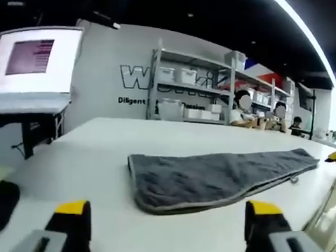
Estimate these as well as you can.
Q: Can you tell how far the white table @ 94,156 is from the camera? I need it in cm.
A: 32.8cm or so.
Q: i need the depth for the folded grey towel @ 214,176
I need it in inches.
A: The folded grey towel @ 214,176 sits about 9.9in away.
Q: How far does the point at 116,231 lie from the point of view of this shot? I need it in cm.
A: Roughly 12.4cm from the viewpoint.
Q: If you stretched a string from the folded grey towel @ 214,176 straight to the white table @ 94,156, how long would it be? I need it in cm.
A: Straight line: 28.1cm.
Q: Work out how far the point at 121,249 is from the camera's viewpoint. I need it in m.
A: I'd estimate 0.100m.
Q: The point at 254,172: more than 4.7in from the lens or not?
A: Yes
